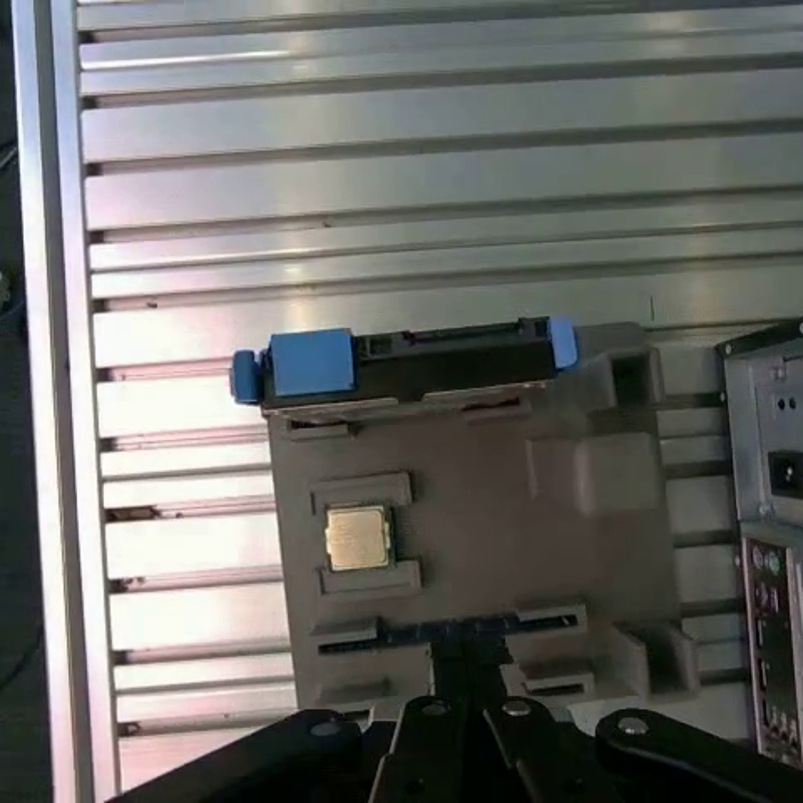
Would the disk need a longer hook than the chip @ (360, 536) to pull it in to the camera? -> no
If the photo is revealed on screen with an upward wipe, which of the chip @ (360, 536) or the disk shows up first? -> the chip
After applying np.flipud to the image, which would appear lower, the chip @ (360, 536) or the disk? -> the disk
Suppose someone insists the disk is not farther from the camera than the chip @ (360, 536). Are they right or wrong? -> right
